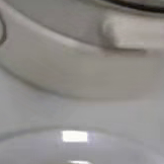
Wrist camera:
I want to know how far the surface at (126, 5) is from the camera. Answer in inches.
The scene depth at the surface at (126, 5) is 12.1 in.
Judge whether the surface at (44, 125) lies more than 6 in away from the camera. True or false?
True.
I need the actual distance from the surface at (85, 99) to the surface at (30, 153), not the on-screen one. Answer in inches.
The surface at (85, 99) and the surface at (30, 153) sit about 4.8 in from each other.
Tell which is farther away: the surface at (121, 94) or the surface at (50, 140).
Of the surface at (121, 94) and the surface at (50, 140), the more remote from the camera is the surface at (121, 94).
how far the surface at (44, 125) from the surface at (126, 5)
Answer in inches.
As the crow flies, the surface at (44, 125) to the surface at (126, 5) is 6.4 in.
